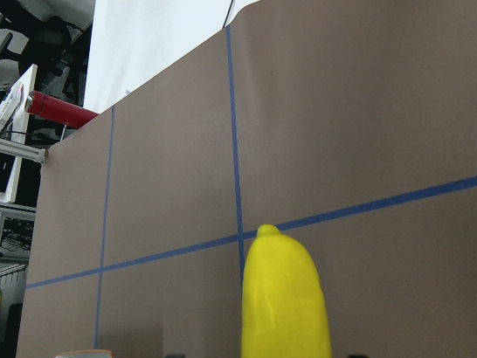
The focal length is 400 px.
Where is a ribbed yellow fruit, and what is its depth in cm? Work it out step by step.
Position in the image: (285, 328)
Edge pixels: (243, 293), (322, 293)
Size in the image = 322 - 243 = 79 px
Physical size ≈ 3.6 cm
Distance = focal length · physical size / size in the image = 400 · 3.6 / 79 = 18.2 cm
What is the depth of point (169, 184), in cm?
76.3
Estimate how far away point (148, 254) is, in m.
0.755
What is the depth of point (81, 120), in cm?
116.7
